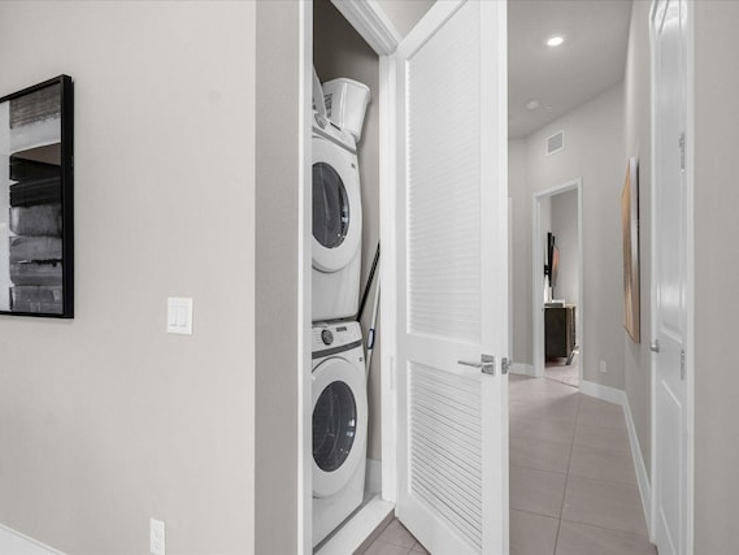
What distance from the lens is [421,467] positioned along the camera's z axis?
2.00m

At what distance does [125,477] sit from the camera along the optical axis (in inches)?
60.1

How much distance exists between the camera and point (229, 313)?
1284mm

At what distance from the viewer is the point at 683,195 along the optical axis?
1316 millimetres

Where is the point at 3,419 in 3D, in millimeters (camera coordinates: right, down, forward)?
(-1545, 598, 1916)

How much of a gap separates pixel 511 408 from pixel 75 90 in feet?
13.0

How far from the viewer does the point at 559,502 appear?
2.32 meters

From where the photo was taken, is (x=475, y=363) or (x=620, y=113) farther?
(x=620, y=113)

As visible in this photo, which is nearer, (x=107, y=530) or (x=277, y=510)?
(x=277, y=510)

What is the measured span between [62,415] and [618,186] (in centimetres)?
465

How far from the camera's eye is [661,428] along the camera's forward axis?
5.65 feet

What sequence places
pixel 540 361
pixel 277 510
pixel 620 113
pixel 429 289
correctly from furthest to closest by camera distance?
pixel 540 361 > pixel 620 113 > pixel 429 289 > pixel 277 510

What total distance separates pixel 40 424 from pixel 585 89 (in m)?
5.07

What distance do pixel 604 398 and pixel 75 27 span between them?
4912 millimetres

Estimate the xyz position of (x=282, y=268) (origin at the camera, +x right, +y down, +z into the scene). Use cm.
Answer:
(-26, -3, 134)

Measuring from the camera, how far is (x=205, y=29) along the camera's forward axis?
1.34 m

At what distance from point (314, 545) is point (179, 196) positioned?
155cm

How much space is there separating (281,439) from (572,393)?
4259 mm

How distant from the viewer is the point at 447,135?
1.82 meters

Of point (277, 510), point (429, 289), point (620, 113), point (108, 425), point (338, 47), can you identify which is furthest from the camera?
point (620, 113)

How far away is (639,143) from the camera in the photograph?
2575 mm

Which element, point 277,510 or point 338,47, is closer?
point 277,510

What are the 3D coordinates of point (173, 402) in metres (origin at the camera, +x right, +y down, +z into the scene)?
(-0.62, 0.39, 1.41)
